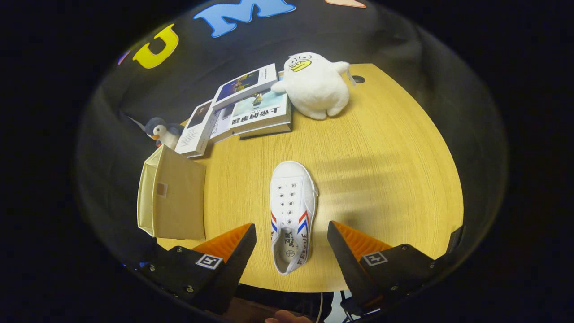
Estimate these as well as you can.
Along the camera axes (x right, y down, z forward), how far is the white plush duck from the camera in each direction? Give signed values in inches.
(1.8, -7.7, 10.3)
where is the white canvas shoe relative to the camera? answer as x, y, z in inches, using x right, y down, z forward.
(0.1, 3.6, 9.3)
